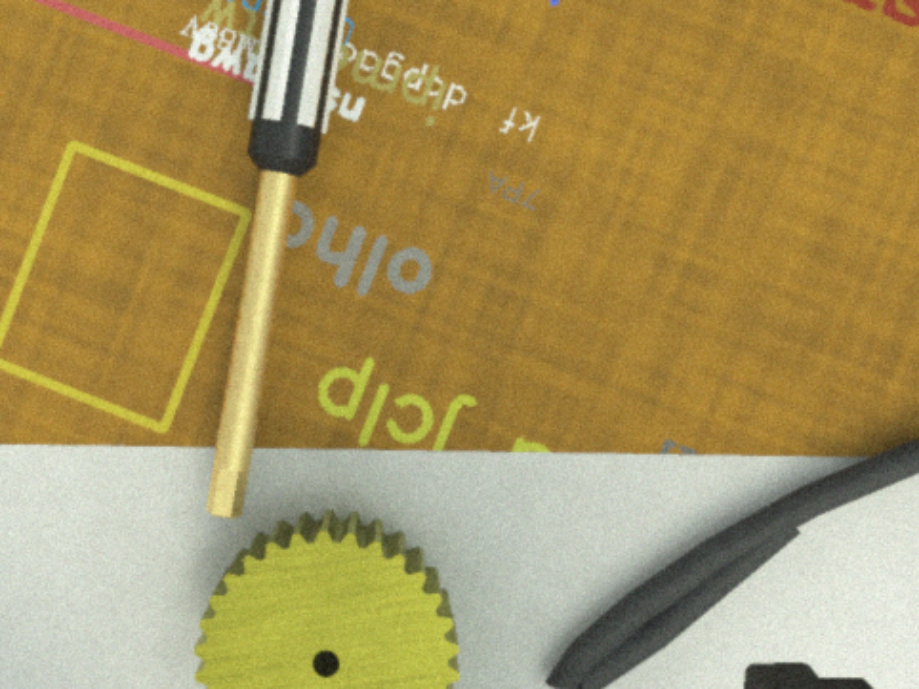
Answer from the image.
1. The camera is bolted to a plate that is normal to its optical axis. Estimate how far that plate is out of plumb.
about 85°
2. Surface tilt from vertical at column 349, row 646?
about 90°
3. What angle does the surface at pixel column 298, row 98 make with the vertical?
about 84°
